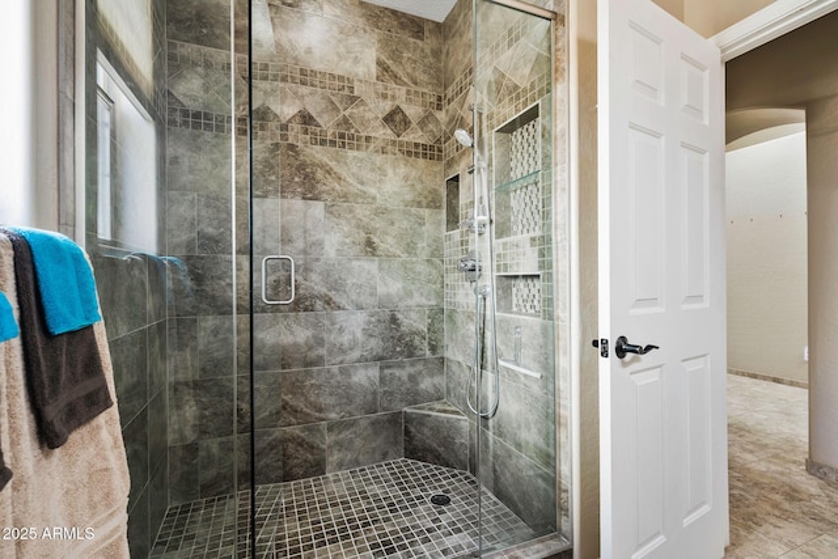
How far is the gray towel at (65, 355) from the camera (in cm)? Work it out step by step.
Endpoints: (8, 231), (64, 444)
Physical size ≈ 38.3 cm
Size in the image = sqrt((64 - 8)^2 + (444 - 231)^2) = 220 px
Focal length ≈ 360 px
Depth = focal length * physical size / size in the image = 360 * 38.3 / 220 = 62.7 cm
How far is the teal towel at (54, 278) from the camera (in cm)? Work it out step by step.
Endpoints: (31, 228), (77, 330)
Physical size ≈ 21.0 cm
Size in the image = sqrt((77 - 31)^2 + (330 - 228)^2) = 112 px
Depth = focal length * physical size / size in the image = 360 * 21.0 / 112 = 67.5 cm
